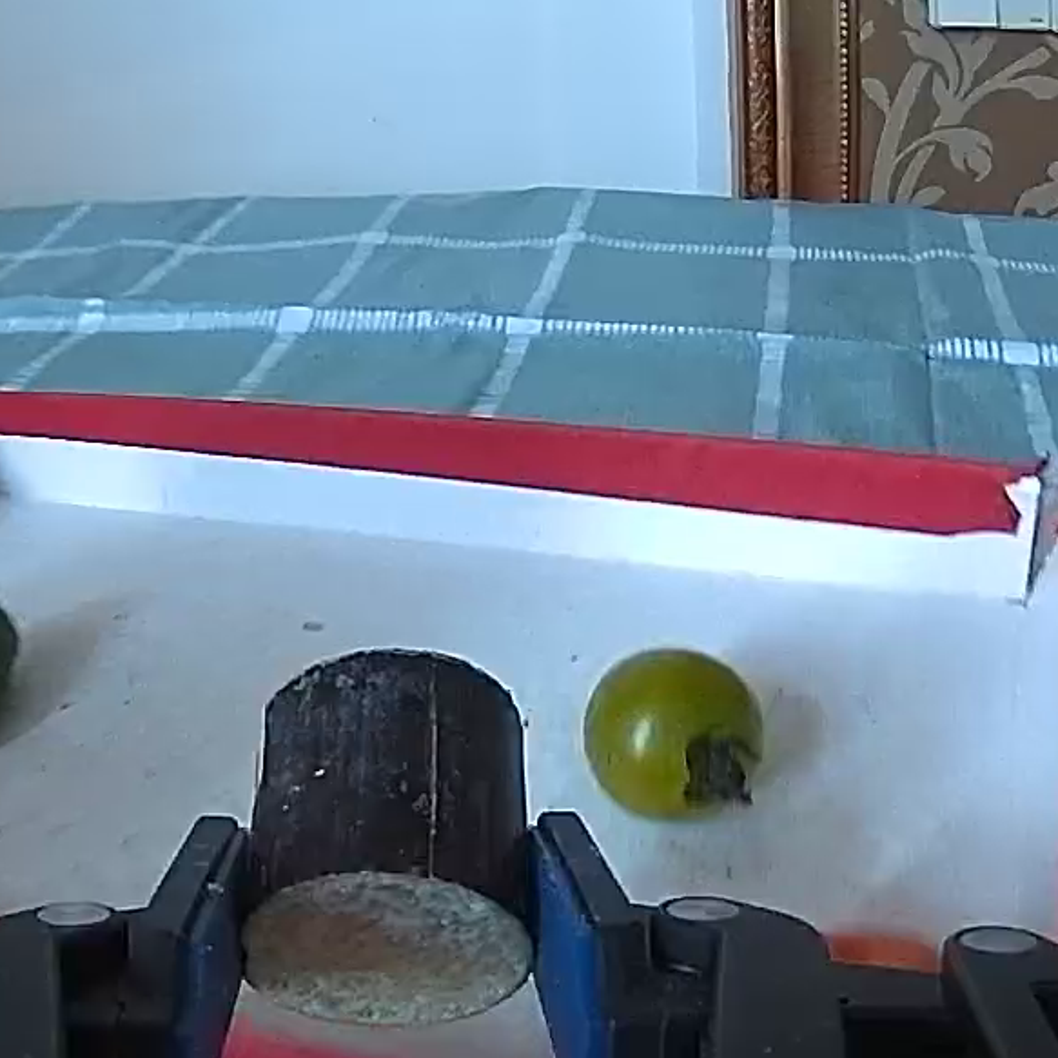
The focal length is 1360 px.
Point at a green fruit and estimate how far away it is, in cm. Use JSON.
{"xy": [674, 723], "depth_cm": 24.4}
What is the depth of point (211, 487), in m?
0.379
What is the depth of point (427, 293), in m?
0.532
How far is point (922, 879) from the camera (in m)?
0.235
